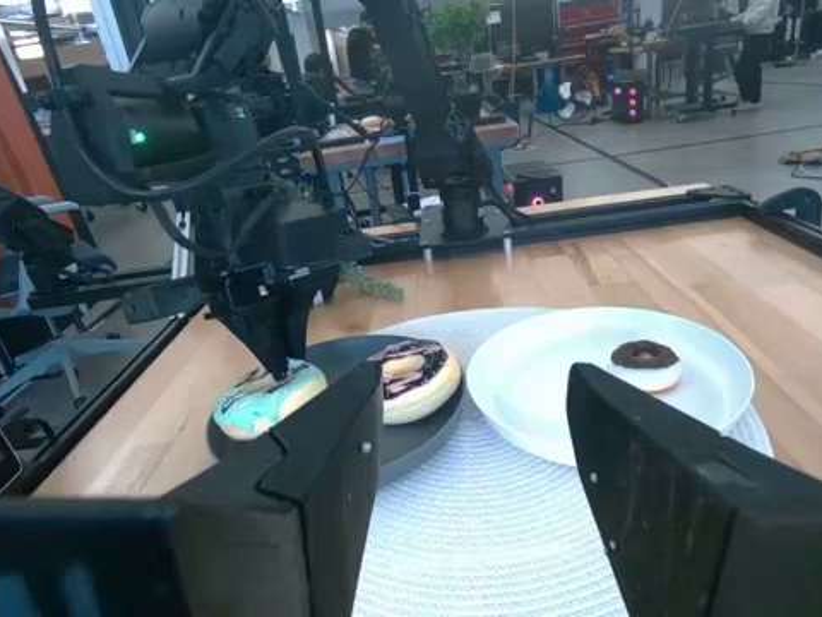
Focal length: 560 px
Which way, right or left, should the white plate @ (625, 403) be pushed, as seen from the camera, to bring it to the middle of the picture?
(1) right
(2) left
(2)
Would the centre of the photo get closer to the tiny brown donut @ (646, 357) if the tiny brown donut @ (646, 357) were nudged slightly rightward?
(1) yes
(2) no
(2)
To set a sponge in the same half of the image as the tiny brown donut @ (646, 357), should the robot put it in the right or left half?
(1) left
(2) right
(2)
